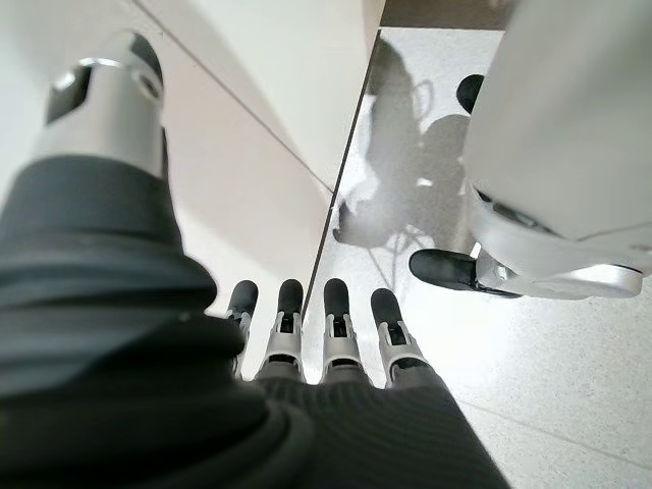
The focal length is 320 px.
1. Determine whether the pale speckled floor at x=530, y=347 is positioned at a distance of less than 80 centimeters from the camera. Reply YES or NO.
YES
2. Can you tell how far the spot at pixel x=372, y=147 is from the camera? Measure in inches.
about 26.8 inches
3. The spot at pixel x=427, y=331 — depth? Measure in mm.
about 616 millimeters
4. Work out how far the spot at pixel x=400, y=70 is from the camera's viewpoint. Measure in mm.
about 690 millimeters
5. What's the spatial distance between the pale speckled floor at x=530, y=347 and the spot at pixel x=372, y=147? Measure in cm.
about 47.0 centimeters
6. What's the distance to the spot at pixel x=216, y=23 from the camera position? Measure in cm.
about 25.6 centimeters
